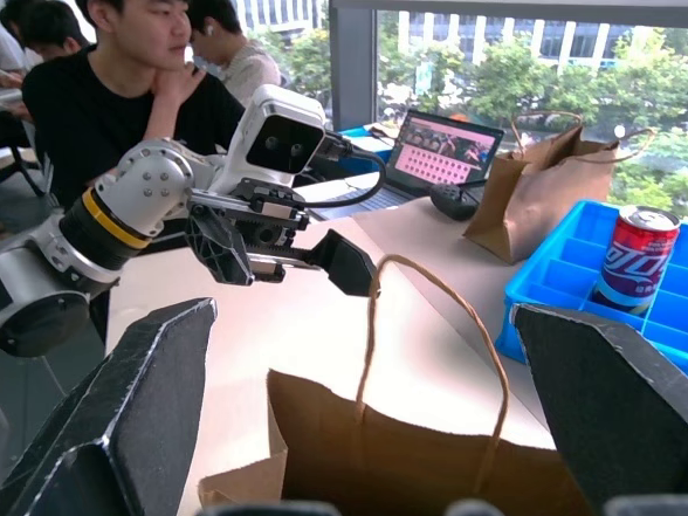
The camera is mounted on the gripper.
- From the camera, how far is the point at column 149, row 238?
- 34.1 cm
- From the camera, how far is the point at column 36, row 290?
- 31.2 cm
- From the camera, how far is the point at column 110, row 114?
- 88.2 cm
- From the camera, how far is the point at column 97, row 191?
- 32.4 cm
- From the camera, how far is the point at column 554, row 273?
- 54.6 cm
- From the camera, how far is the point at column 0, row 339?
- 30.8 cm
